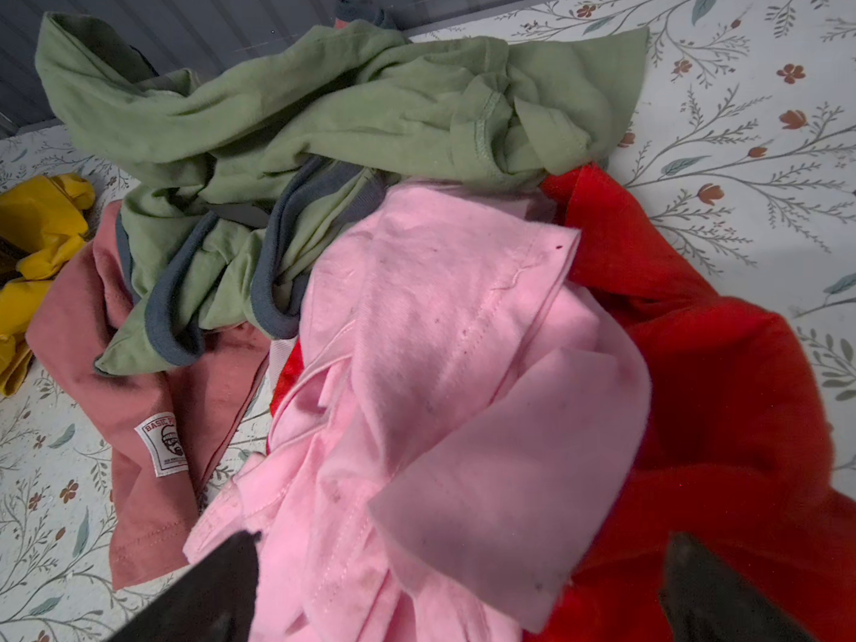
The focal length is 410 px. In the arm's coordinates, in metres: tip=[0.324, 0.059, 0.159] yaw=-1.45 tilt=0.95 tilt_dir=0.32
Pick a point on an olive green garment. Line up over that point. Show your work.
Olive green garment: at (481, 112)
Spot straight below the gripper: (481, 551)
Offset right in the image ≈ -0.003 m
Offset up in the image ≈ 0.222 m
Image right, in the arm's axes = (cos(yaw), sin(yaw)) = (cos(-1.45), sin(-1.45)) = (0.121, -0.993)
Image up, in the arm's axes = (-sin(yaw), cos(yaw)) = (0.993, 0.121)
Move = offset right · image right + offset up · image up = -0.003 · (0.121, -0.993) + 0.222 · (0.993, 0.121) = (0.220, 0.030) m
Target = tip + move = (0.324, 0.059) + (0.220, 0.030) = (0.544, 0.089) m
Length of the move = √(0.220² + 0.030²) = 0.222 m
Already lined up (within 0.02 m)? 0.222 ≥ 0.02, so no
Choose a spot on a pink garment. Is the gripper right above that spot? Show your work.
Pink garment: at (429, 493)
Spot straight below the gripper: (481, 551)
Offset right in the image ≈ -0.014 m
Offset up in the image ≈ 0.015 m
Image right, in the arm's axes = (cos(yaw), sin(yaw)) = (cos(-1.45), sin(-1.45)) = (0.121, -0.993)
Image up, in the arm's axes = (-sin(yaw), cos(yaw)) = (0.993, 0.121)
Move = offset right · image right + offset up · image up = -0.014 · (0.121, -0.993) + 0.015 · (0.993, 0.121) = (0.013, 0.016) m
Target = tip + move = (0.324, 0.059) + (0.013, 0.016) = (0.337, 0.075) m
Length of the move = √(0.013² + 0.016²) = 0.021 m
Lined up (within 0.02 m)? 0.021 ≥ 0.02, so no
